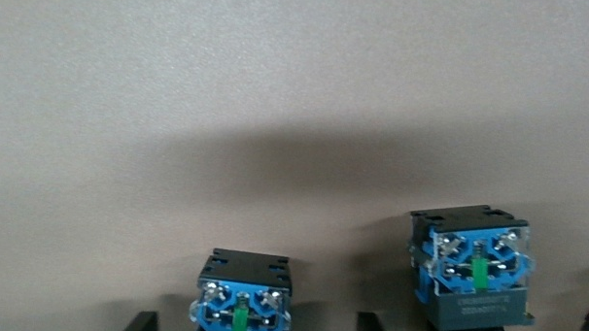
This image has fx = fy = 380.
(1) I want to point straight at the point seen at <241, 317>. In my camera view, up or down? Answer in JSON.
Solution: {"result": "up"}
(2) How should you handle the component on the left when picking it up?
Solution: Grip it gently by its opposite sides and avoid pressing on the green part in the middle.
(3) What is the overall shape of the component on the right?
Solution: It is roughly a boxy block.
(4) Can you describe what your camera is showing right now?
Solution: Two small blue and black components with green parts in the middle sit on a plain greyish surface, near the bottom of the view.
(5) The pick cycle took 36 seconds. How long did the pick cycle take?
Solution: It took 36 seconds.
